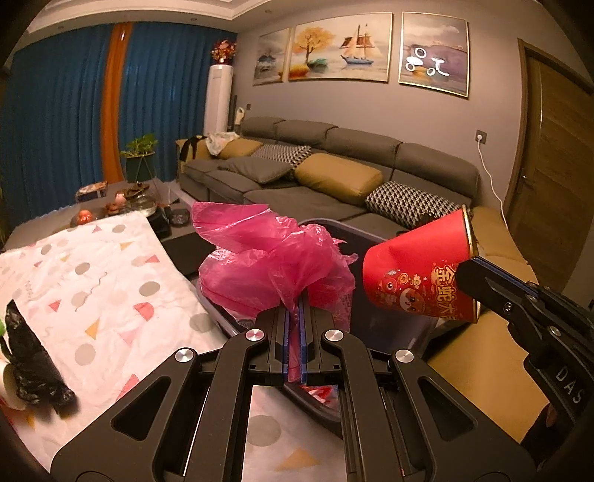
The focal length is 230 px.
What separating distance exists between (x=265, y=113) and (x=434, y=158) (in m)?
2.079

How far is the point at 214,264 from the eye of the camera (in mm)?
108

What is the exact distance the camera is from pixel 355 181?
1452mm

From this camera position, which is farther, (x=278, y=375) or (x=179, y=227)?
(x=179, y=227)

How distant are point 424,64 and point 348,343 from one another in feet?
6.722

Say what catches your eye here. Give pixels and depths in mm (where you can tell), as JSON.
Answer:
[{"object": "red cup", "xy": [419, 278], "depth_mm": 126}, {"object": "black bag", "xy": [33, 356]}, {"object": "white patterned cloth", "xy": [97, 281]}, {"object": "dark grey trash bin", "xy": [393, 333]}, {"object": "crumpled pink plastic bag", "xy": [267, 259], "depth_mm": 102}]

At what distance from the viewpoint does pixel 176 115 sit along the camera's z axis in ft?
8.164

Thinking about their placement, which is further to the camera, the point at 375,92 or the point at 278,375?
the point at 375,92

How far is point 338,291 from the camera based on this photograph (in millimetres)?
130

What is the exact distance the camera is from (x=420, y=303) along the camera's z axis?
127 mm

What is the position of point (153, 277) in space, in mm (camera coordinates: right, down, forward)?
(-201, 60, 274)

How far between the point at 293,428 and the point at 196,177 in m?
2.202

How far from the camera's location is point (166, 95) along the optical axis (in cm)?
224.5

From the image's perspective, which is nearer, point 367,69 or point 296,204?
point 296,204

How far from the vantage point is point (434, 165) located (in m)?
1.294

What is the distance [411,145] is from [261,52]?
234.4 cm

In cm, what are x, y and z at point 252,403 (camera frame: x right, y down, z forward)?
(-3.7, 14.5, 15.4)

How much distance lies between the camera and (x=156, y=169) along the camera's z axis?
2603 mm
